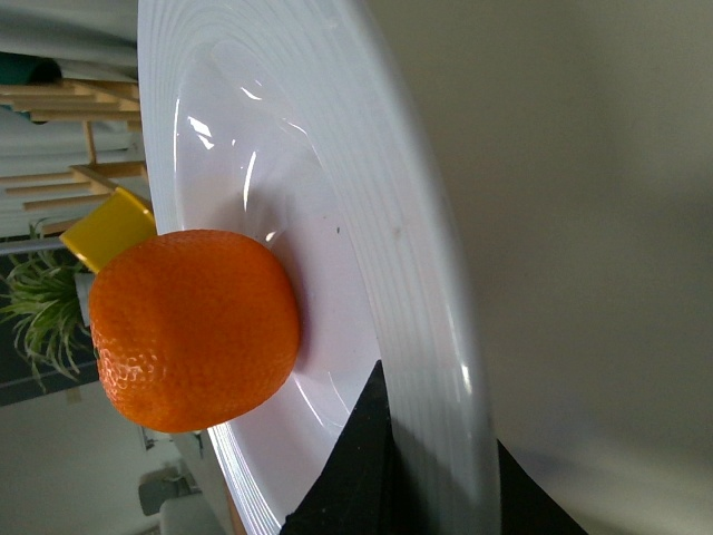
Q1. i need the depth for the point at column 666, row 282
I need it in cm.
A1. Approx. 7.8 centimeters

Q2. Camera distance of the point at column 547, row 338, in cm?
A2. Approx. 10.2 centimeters

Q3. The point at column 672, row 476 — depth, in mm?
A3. Approx. 83 millimeters

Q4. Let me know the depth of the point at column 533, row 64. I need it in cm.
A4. Approx. 9.3 centimeters

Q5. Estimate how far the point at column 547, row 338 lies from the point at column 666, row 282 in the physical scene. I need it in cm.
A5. Approx. 3.0 centimeters

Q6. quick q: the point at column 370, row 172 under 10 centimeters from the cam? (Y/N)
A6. Y

